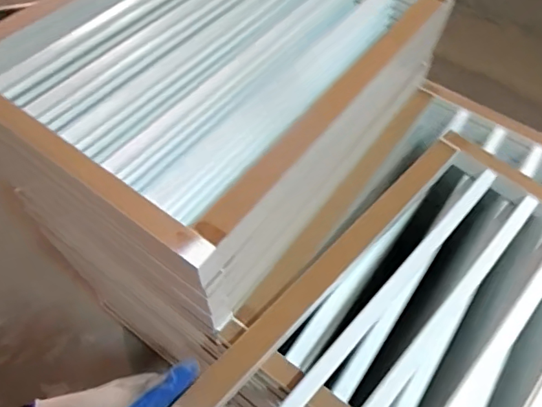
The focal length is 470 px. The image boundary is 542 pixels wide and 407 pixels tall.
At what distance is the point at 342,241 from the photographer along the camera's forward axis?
2.066ft

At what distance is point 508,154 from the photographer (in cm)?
83.9

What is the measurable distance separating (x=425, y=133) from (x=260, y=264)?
510 millimetres

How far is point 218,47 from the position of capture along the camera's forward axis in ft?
2.314

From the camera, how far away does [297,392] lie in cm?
54.6

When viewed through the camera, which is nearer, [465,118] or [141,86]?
[141,86]

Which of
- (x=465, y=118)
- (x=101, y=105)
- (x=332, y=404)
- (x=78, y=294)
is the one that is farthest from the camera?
(x=78, y=294)

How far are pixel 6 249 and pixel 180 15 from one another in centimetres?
135.1

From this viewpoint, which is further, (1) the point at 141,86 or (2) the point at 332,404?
(1) the point at 141,86

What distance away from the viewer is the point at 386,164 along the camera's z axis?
0.801 metres

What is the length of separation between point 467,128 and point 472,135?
1.6 centimetres

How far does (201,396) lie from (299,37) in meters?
0.530

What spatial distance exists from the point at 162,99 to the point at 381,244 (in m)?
0.384

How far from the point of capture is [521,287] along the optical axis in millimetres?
646

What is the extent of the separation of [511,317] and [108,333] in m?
1.403

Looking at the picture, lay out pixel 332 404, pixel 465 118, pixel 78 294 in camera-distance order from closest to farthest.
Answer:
pixel 332 404 → pixel 465 118 → pixel 78 294

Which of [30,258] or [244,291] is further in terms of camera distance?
[30,258]

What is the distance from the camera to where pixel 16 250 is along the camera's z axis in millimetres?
1709

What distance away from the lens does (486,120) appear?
0.850 metres

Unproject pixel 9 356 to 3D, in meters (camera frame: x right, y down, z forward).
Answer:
(-0.903, 0.527, 1.670)

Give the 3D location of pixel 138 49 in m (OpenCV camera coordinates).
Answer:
(-0.191, -0.223, 0.676)

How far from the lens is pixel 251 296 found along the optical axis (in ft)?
2.079

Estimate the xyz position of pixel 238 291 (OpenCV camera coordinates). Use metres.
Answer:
(-0.039, 0.109, 0.594)
